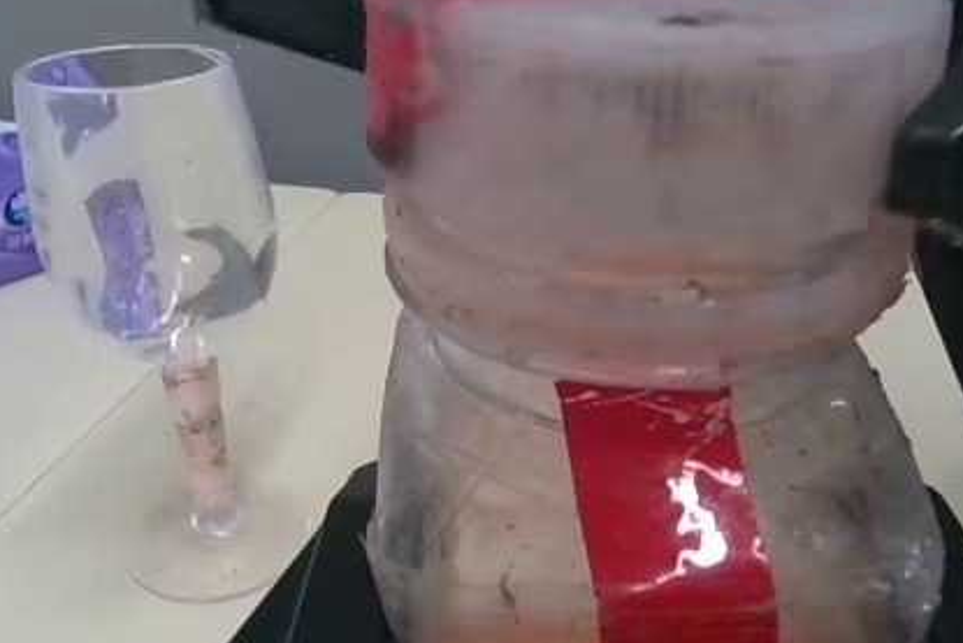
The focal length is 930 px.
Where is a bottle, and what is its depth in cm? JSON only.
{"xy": [655, 546], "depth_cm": 5.8}
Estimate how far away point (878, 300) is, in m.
0.062
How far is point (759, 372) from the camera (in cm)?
6.0
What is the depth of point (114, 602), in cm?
30.7
